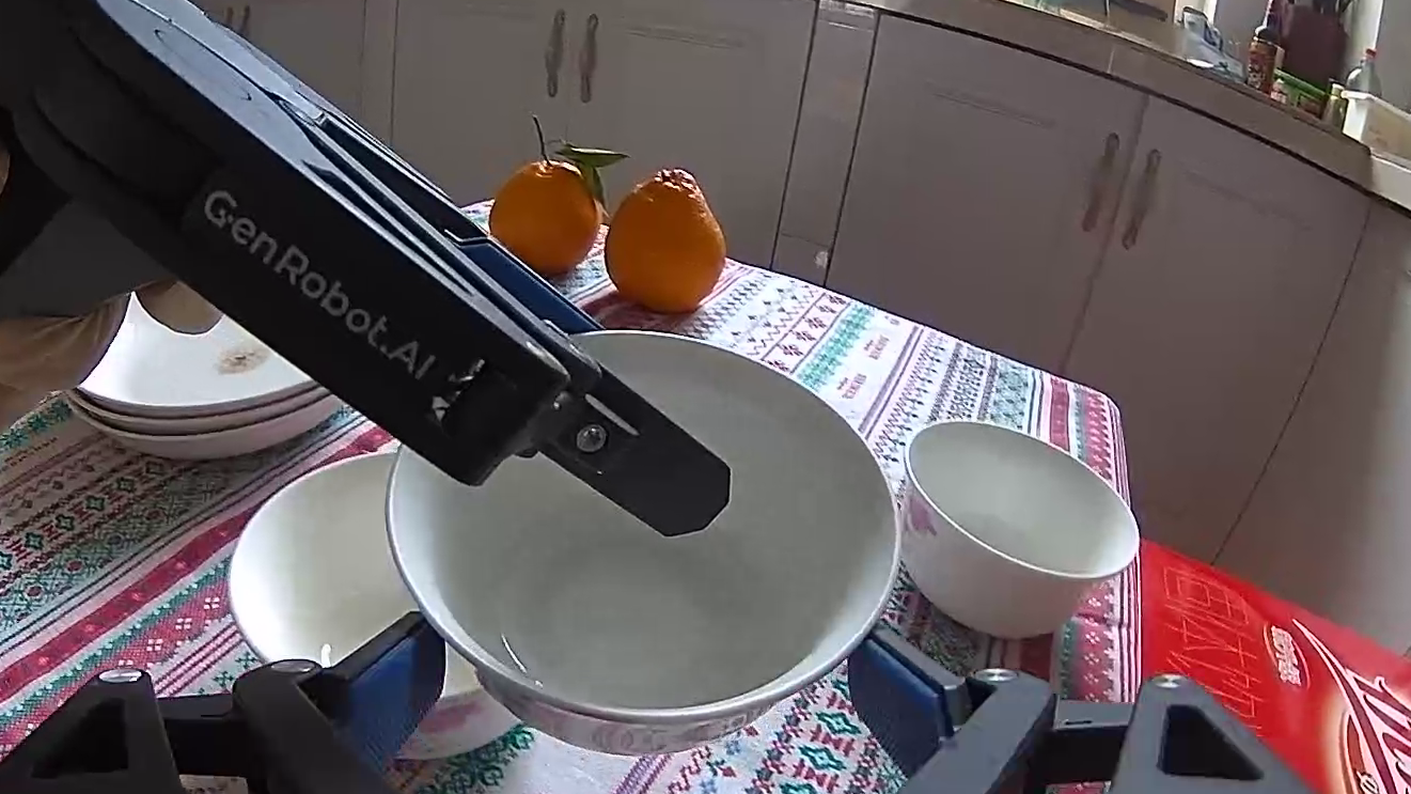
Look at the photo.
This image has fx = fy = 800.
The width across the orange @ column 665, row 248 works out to 0.079 metres.
